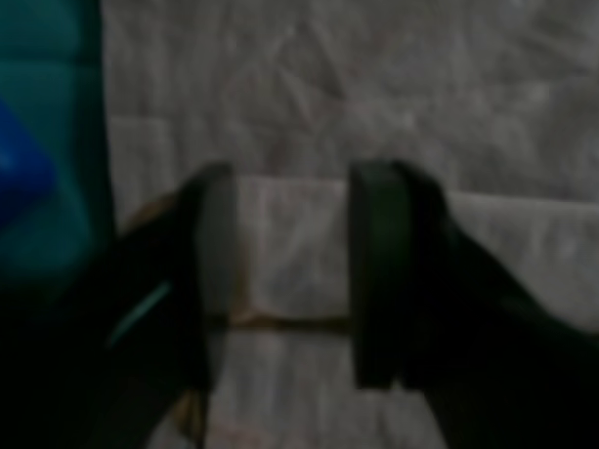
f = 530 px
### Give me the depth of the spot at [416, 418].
approx. 16.0 centimetres

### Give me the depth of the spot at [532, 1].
approx. 16.6 centimetres

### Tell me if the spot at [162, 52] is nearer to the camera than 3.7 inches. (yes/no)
no

